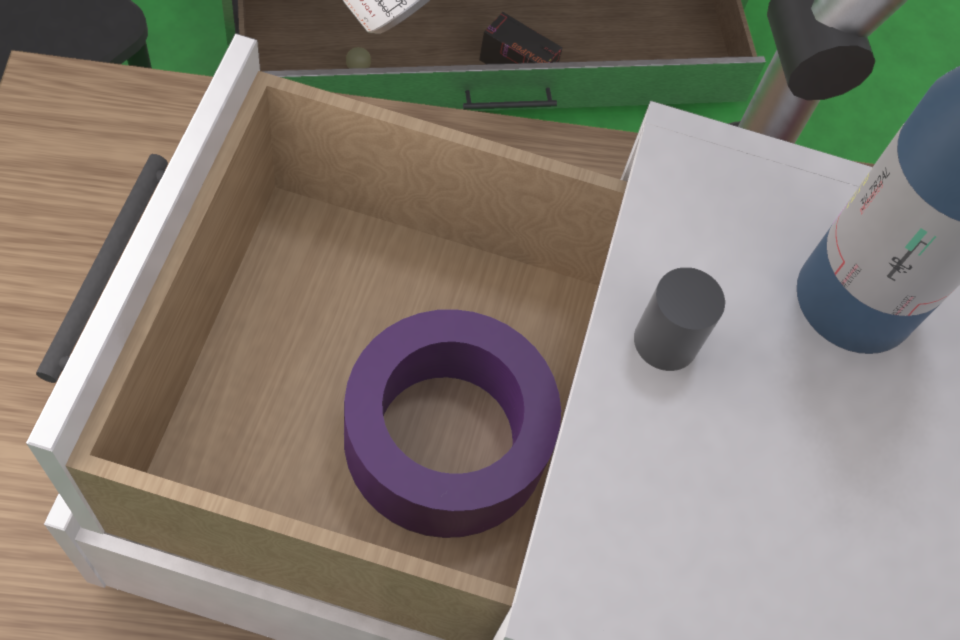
How much distance separates the camera from the spot at (345, 612)? Use a full sentence.
The estimated depth of the spot at (345, 612) from the camera is 65.3 cm.

Estimate how far from the lens the spot at (877, 532) is. Use a full sentence.
The camera sees the spot at (877, 532) at a depth of 51.2 cm.

Looking at this photo, what's the depth of the cylinder at pixel (679, 318)? Use a full sentence.
From the lens, the cylinder at pixel (679, 318) is about 50.1 cm away.

How far from the camera would you say the spot at (169, 585) is? Use a full sentence.
The distance from the camera to the spot at (169, 585) is 69.0 cm.

Work out whether the spot at (617, 599) or the spot at (558, 247) is the more distant one. Use a full sentence.
When the spot at (617, 599) and the spot at (558, 247) are compared by camera distance, the farther is the spot at (558, 247).

I'd like the distance from the camera to the spot at (296, 553). Use a full sentence.
Relative to the camera, the spot at (296, 553) sits at a depth of 54.6 cm.

The spot at (564, 590) — depth? Tell me briefly.
The spot at (564, 590) is at a depth of 48.5 cm.

